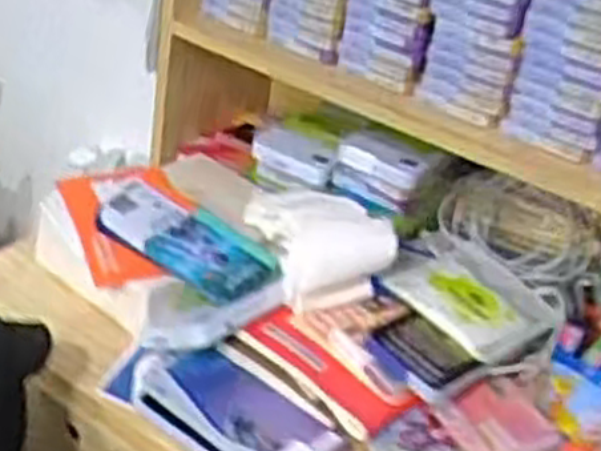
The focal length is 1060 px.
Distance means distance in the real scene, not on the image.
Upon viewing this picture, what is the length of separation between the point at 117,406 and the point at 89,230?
207 mm

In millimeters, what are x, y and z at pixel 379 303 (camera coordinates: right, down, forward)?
(82, 82, 1102)

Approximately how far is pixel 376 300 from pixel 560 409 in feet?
0.691

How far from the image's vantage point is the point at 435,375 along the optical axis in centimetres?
102.6

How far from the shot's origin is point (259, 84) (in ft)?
4.248

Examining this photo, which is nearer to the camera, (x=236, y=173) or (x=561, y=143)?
(x=561, y=143)

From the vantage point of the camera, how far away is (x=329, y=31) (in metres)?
1.174

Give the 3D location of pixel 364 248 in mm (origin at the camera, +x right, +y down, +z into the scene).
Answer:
(68, 24, 1130)

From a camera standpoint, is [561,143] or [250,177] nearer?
[561,143]

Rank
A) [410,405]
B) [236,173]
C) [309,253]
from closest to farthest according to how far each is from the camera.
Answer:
[410,405] → [309,253] → [236,173]

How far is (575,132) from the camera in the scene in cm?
107.5

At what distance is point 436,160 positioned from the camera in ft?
3.864

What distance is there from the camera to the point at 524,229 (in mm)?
1326

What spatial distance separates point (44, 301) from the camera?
3.600 feet

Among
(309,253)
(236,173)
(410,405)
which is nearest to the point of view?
(410,405)

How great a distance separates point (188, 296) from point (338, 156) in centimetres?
26.6

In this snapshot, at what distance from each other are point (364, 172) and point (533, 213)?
238mm

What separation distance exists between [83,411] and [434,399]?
0.338 m

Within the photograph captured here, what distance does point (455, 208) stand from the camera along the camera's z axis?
1.268 m

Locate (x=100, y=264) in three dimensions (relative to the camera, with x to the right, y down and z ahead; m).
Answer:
(-0.207, 0.040, 1.085)

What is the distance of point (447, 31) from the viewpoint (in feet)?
3.658

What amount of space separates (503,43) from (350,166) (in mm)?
222

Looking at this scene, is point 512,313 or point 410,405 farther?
point 512,313
